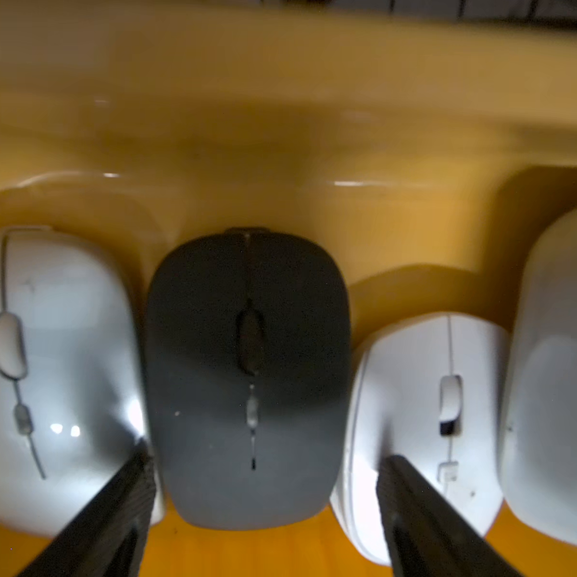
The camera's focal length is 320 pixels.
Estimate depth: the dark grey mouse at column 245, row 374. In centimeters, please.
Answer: Approximately 7.9 centimeters
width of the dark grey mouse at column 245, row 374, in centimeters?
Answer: Approximately 5.3 centimeters
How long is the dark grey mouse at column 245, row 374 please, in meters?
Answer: Approximately 0.089 meters
